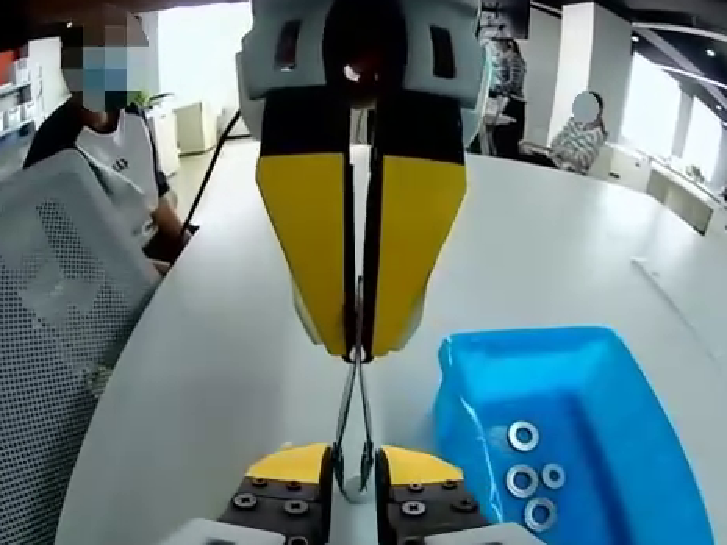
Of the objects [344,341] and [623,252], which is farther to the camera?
[623,252]

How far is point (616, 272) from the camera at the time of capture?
32.5cm

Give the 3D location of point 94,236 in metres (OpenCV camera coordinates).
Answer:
(-0.223, -0.035, 0.208)

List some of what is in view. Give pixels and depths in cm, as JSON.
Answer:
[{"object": "blue container", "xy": [612, 388], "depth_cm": 14.9}]

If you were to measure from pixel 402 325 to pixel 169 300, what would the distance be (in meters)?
0.242

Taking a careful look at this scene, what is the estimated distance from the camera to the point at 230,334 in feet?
0.711

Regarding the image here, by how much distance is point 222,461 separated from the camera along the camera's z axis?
5.49 inches

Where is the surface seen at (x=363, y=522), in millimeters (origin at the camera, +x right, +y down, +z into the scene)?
(1, 114, 120)

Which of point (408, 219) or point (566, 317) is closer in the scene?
point (408, 219)

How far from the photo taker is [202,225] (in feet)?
1.174

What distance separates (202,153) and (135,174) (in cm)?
357.8

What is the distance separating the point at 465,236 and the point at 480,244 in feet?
0.068

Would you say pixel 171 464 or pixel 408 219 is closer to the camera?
pixel 408 219

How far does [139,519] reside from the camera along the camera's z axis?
0.331ft

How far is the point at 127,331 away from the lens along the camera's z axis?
22.4cm

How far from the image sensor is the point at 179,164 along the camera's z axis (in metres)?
3.212

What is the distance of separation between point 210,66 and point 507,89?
3.651 meters

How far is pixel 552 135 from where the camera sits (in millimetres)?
3564
